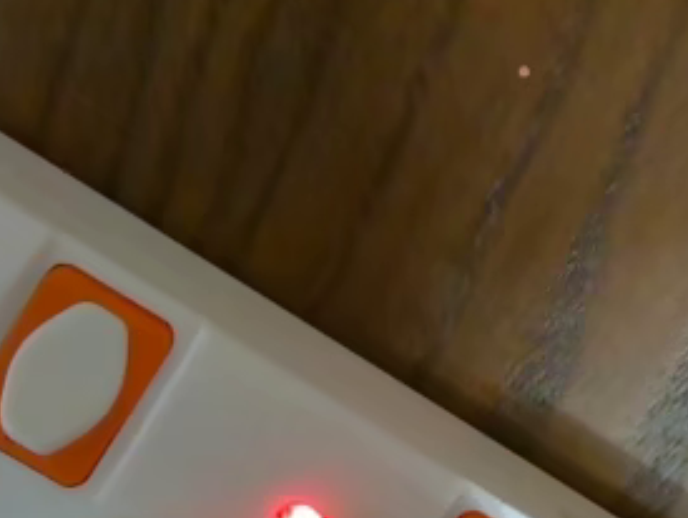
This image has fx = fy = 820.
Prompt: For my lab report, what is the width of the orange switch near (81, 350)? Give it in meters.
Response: About 0.015m.

